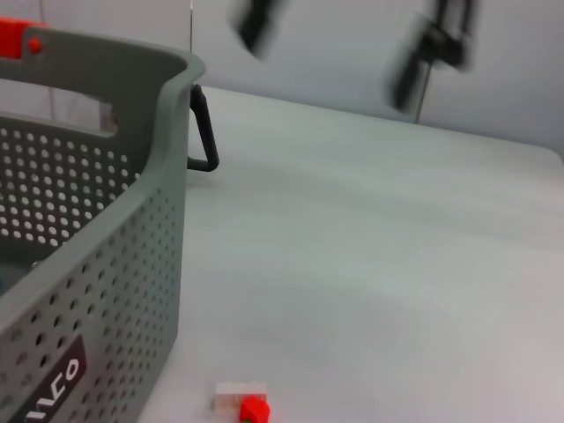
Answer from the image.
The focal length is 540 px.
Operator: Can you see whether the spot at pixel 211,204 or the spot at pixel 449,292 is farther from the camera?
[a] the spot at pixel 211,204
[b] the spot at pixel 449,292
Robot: a
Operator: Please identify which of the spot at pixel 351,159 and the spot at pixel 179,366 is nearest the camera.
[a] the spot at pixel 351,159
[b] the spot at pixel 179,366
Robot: b
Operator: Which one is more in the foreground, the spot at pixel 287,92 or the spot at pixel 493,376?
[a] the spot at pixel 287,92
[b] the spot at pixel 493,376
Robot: b
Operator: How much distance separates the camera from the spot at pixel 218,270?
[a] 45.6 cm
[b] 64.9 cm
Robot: a
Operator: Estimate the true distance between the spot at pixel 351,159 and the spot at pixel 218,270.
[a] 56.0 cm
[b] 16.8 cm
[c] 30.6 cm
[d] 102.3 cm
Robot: c
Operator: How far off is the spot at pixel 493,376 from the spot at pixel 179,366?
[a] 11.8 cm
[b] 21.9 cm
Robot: b
